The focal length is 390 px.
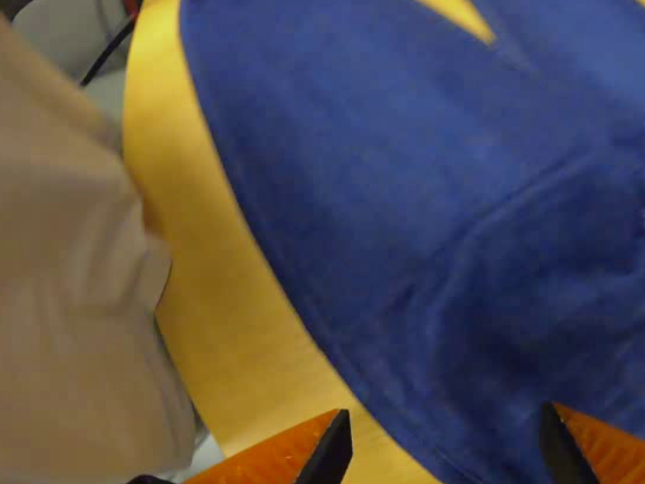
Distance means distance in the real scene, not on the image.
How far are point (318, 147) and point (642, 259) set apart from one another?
21.2 centimetres

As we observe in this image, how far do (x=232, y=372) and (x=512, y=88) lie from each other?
0.883 ft

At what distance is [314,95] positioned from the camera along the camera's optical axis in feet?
0.78

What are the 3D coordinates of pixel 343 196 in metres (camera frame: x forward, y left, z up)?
(0.213, -0.011, 0.029)

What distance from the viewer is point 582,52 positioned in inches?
8.25

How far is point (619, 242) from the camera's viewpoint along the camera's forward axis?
0.547 feet

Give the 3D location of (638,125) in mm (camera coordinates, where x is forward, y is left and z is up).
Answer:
(181, -210, 100)

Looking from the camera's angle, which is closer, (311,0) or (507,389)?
(507,389)

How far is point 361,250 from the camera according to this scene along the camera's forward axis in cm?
20.4

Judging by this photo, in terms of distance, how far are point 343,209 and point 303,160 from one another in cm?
4.5

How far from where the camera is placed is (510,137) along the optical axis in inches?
7.72

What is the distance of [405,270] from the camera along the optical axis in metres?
0.20

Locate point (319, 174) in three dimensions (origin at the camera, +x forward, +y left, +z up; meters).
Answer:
(0.220, 0.003, 0.044)

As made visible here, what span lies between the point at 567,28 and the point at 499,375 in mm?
313

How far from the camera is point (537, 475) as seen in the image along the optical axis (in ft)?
0.48

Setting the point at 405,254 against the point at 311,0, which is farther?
the point at 311,0

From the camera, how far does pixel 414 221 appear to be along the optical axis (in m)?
0.20

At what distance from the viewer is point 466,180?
0.644 feet

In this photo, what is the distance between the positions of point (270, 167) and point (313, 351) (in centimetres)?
12.5

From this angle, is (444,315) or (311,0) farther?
(311,0)

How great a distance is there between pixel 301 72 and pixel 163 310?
20.3 cm
